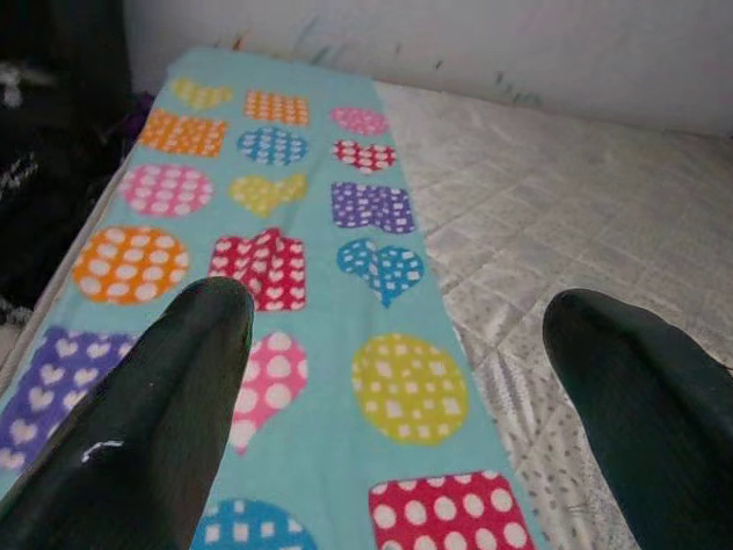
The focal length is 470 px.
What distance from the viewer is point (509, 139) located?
3.659 ft

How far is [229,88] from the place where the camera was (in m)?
0.971

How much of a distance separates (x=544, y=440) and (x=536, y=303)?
22.1 centimetres

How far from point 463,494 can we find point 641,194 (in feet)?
2.874

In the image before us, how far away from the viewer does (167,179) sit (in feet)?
2.276

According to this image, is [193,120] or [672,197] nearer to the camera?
[193,120]

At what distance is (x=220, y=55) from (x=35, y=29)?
1.232 ft

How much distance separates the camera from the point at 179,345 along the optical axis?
7.3 centimetres

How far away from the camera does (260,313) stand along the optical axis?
0.534 meters

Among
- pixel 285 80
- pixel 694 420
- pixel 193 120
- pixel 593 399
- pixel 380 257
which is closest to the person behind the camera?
pixel 694 420

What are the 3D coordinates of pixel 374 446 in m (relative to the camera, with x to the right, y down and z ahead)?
(0.007, 0.158, 0.437)

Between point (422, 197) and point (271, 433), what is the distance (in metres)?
0.508

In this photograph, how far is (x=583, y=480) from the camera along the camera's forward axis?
18.10 inches

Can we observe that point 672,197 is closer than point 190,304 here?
No

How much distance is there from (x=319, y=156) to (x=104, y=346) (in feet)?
1.649

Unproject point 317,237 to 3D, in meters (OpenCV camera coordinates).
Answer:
(-0.068, -0.052, 0.662)

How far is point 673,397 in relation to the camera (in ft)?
0.209

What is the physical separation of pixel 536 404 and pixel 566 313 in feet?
1.546

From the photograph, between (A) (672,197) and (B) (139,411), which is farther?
(A) (672,197)

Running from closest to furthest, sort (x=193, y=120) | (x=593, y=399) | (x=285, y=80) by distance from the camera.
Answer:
(x=593, y=399)
(x=193, y=120)
(x=285, y=80)

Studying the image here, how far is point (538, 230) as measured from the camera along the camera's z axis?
0.811m

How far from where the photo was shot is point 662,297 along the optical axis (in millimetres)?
728

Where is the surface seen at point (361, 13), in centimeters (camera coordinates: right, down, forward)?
(-1.3, -64.7, 116.7)
